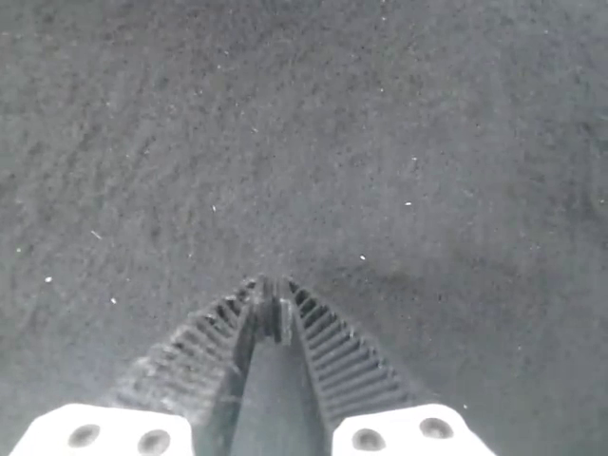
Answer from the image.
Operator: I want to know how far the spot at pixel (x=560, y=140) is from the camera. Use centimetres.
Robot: Roughly 15 cm
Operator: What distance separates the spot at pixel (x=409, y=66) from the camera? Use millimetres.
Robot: Roughly 149 mm
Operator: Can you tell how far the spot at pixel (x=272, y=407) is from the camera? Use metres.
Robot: Roughly 0.14 m
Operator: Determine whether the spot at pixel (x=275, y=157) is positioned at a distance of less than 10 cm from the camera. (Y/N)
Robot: N
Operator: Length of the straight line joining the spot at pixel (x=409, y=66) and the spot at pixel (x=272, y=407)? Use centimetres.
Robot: Roughly 12 cm
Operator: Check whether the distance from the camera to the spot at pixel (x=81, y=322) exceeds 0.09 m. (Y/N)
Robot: Y
